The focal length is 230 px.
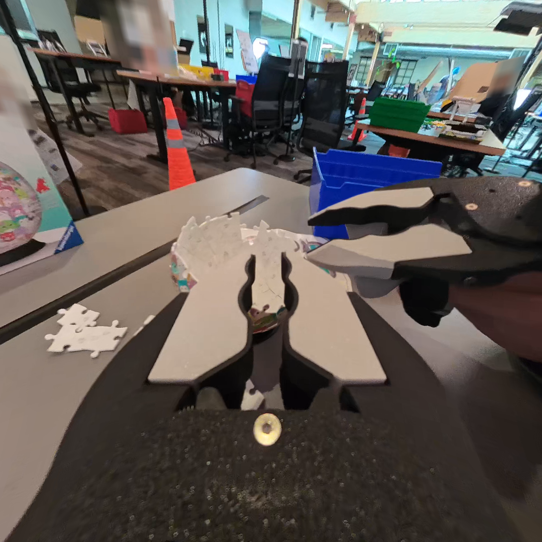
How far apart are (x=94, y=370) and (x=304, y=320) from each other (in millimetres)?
215

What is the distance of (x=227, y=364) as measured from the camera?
0.066 m

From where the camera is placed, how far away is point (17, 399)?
17.7 cm

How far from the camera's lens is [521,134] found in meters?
4.610

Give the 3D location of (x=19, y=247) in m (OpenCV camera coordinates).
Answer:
(-0.303, -0.029, 0.273)

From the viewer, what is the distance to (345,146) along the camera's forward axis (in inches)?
78.06

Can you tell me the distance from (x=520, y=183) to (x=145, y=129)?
4.576 metres

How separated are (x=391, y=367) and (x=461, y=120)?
2.662 meters

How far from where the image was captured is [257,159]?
3.040m

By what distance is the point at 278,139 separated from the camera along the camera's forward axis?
3.739 m

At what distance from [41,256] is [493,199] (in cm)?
46.5

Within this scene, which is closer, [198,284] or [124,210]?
[198,284]

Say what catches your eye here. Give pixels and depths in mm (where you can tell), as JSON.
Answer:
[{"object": "grey table", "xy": [141, 231], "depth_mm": 367}, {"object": "blue bin", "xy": [375, 181]}, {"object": "half-built puzzle ball", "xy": [211, 243], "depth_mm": 227}]

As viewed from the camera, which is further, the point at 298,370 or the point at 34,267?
the point at 34,267

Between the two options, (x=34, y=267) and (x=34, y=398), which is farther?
(x=34, y=267)

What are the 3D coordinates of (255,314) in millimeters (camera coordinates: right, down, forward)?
(-12, 33, 170)

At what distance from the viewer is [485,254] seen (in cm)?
12.2

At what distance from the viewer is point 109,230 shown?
361 millimetres
